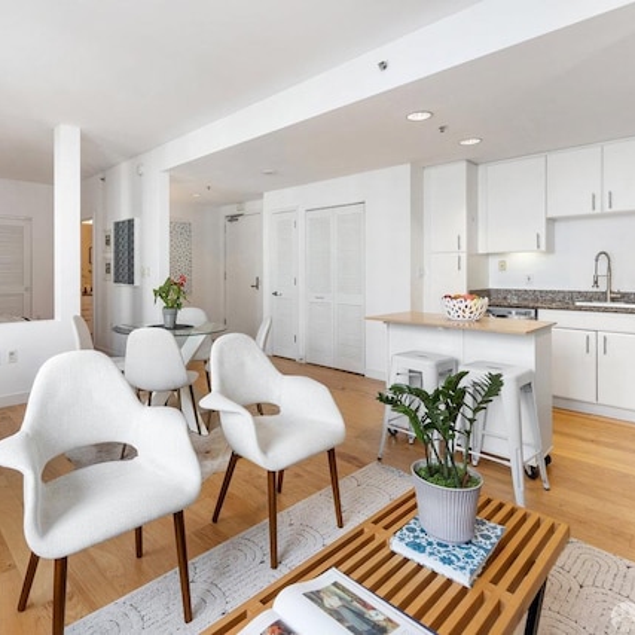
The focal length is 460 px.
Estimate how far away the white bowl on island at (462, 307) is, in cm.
285.9
